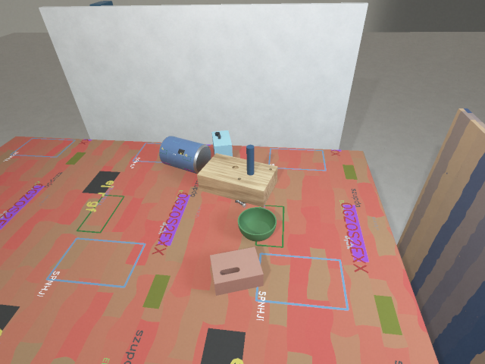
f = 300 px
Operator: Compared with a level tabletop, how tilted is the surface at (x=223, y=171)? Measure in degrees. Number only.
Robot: 0
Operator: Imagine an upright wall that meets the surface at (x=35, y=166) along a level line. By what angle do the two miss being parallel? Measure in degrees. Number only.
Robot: 90
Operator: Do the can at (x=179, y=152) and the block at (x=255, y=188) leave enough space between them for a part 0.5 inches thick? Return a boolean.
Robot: true
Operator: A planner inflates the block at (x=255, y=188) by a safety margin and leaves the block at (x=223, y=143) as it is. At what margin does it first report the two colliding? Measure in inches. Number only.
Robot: 0.7
